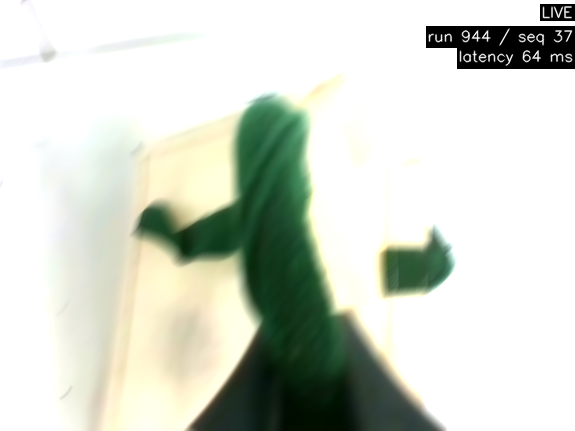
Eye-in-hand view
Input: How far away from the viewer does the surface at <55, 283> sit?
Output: 0.463 m
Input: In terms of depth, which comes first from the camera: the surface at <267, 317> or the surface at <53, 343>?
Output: the surface at <267, 317>
